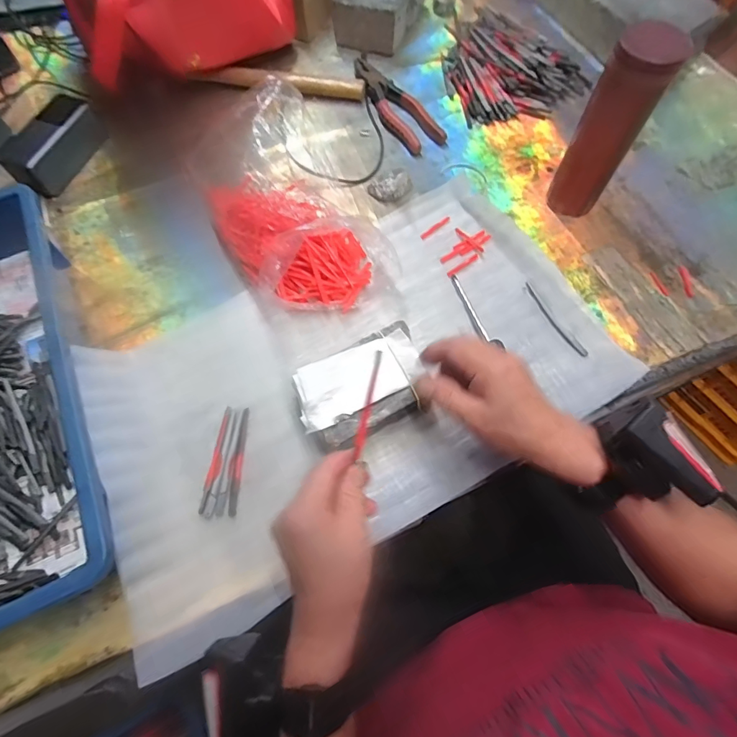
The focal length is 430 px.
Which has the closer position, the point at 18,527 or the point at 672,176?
the point at 18,527

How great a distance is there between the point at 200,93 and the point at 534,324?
550 millimetres

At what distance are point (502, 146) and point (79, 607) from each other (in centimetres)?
69.7

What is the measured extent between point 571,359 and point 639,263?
0.162 meters

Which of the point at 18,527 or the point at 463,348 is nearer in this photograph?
the point at 463,348

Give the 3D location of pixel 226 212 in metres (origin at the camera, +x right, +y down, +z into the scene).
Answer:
(-0.162, -0.179, 0.493)

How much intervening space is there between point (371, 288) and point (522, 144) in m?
0.310

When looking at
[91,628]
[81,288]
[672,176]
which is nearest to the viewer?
[91,628]

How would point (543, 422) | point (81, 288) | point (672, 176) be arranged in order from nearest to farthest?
point (543, 422) → point (81, 288) → point (672, 176)

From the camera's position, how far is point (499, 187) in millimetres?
554

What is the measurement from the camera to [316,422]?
0.387 m

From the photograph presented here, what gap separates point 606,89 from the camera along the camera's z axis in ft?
1.358

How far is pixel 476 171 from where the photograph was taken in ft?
1.819

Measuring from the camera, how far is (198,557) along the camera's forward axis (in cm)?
38.1

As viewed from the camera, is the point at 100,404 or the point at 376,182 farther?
the point at 376,182

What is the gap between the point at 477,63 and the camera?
632 mm

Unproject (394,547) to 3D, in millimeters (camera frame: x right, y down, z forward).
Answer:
(27, 185, 447)

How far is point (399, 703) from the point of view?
332 mm

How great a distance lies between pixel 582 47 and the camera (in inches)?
26.14

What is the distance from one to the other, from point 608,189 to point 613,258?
116mm

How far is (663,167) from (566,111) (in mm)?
165

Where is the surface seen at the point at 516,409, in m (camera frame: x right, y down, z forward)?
(0.103, 0.028, 0.300)

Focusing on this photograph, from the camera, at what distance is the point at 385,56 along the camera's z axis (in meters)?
0.676
